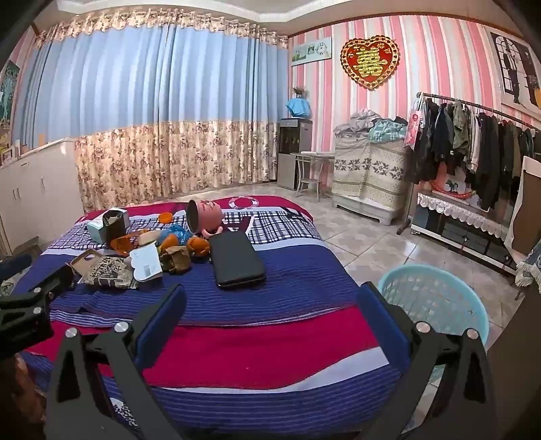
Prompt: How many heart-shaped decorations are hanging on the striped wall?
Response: One

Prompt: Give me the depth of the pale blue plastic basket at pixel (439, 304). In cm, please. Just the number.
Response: 31.9

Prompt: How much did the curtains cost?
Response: The photo can't tell.

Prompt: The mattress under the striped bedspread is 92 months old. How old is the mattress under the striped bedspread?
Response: The mattress is 92 months old.

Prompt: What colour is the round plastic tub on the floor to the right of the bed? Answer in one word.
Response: Blue

